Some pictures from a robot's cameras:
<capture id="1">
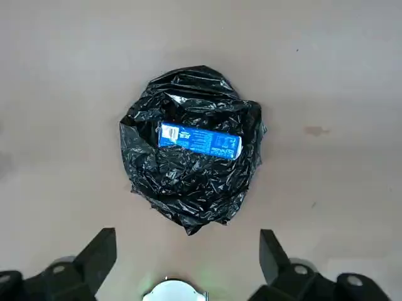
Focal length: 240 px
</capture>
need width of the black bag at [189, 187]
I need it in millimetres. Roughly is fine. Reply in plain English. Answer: Probably around 329mm.
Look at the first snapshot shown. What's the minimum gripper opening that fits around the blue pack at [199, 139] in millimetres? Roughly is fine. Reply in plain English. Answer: I'd estimate 53mm.
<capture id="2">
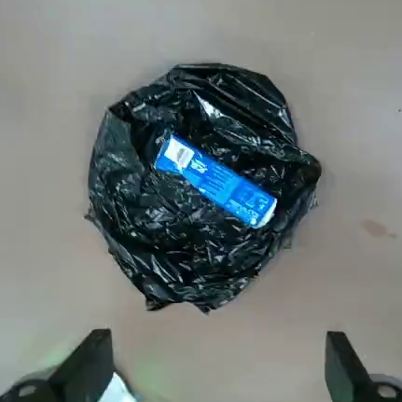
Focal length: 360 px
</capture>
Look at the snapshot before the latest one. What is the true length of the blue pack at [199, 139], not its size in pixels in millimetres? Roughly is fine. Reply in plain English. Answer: Looks like 189mm.
